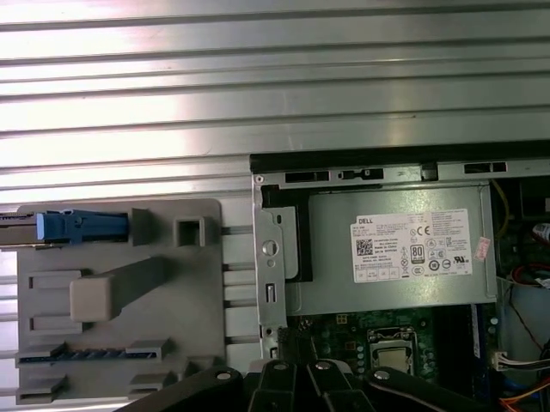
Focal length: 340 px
At what distance from the camera does the spot at pixel (379, 39) appear?
a. 38.1 cm
b. 53.6 cm
c. 75.5 cm
Answer:
a
At what distance from the camera does the spot at pixel (284, 250) appear?
a. 9.6 cm
b. 91.5 cm
c. 43.1 cm
d. 20.3 cm
Answer:
d
At what distance from the camera does the spot at pixel (479, 395) appear?
a. 64.6 cm
b. 33.9 cm
Answer:
b
At what distance from the camera does the spot at pixel (67, 44) appear?
a. 102.7 cm
b. 73.3 cm
c. 52.4 cm
d. 37.4 cm
Answer:
d
